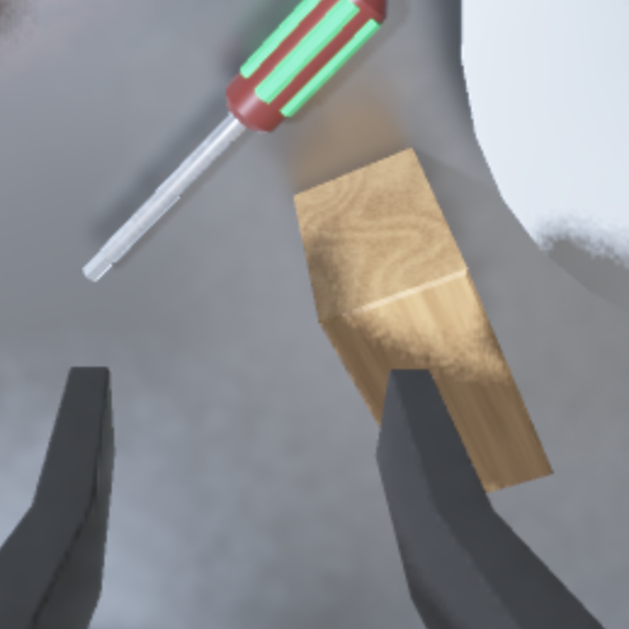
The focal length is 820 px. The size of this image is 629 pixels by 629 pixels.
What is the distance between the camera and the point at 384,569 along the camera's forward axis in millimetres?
386

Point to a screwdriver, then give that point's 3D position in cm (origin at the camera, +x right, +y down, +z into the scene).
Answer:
(270,86), at (-1.1, -5.7, 20.0)

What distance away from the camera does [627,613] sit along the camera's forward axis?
42.6 centimetres

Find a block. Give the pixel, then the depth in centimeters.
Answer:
(414, 309), 20.6 centimeters

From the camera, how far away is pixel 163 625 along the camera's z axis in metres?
0.401

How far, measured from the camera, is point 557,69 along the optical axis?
215 millimetres

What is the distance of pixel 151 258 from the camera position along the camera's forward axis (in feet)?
0.839
